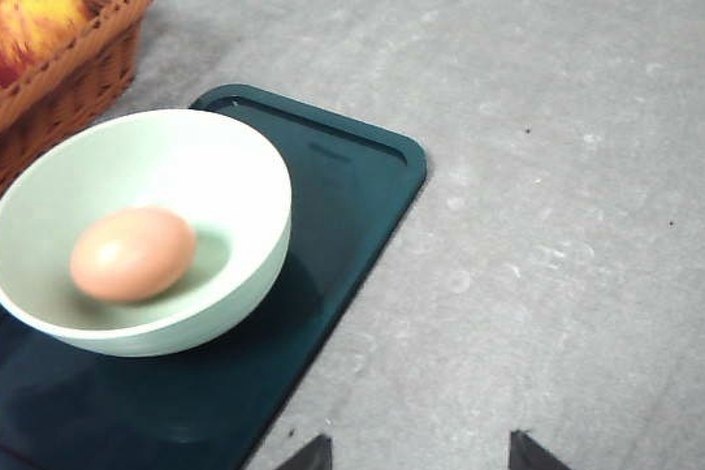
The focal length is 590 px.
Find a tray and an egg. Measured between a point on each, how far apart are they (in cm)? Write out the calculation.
Tray: at (128, 448), depth ≈ 26.6 cm
Egg: at (134, 253), depth ≈ 26.9 cm
Gap across the image ≈ 8.8 cm
Depth gap = 26.9 - 26.6 = 0.3 cm
Distance = sqrt(gap across the image^2 + depth gap^2) = sqrt(8.8^2 + 0.3^2) = 8.8 cm
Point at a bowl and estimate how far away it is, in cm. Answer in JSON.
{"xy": [203, 165], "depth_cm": 30.8}
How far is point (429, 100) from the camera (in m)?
0.394
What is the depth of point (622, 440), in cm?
27.0
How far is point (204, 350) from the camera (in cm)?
29.2
